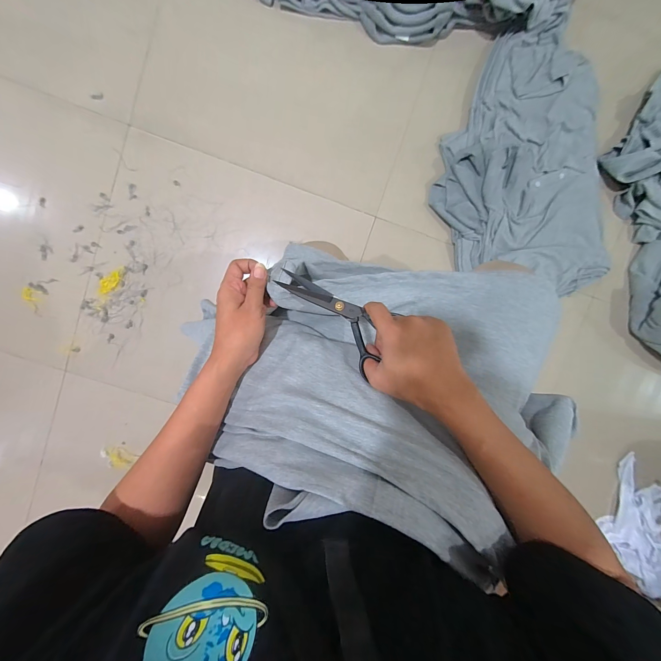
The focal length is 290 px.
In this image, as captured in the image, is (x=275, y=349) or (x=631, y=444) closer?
(x=275, y=349)

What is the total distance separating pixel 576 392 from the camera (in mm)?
794

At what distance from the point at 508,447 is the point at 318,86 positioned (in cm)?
80.6

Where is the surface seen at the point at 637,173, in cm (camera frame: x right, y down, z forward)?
(68.8, -35.1, 64.5)

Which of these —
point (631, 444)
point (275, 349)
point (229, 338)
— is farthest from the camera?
point (631, 444)

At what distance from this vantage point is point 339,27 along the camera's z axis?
0.634 meters

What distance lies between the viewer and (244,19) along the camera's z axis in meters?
0.630

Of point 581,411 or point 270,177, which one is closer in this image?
point 270,177

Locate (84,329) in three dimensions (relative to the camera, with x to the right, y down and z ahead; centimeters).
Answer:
(-59.8, -0.3, 70.0)

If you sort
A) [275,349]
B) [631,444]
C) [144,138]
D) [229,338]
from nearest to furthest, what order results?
[229,338]
[275,349]
[144,138]
[631,444]

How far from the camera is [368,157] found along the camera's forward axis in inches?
26.88

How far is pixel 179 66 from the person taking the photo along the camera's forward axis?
0.642m

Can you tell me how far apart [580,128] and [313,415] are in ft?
2.794

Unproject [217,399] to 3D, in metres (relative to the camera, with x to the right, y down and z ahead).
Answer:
(-0.142, 0.086, 0.361)

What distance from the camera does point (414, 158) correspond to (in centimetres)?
67.7

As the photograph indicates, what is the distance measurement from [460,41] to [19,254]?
3.675 ft

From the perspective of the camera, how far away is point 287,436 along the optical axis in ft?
1.053

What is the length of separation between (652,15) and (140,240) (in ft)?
4.228

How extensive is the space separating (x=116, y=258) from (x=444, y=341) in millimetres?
752

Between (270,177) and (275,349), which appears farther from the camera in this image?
(270,177)

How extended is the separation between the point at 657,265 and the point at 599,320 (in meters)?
0.171

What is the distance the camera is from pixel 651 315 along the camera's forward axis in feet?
2.287

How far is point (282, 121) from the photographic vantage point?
679mm
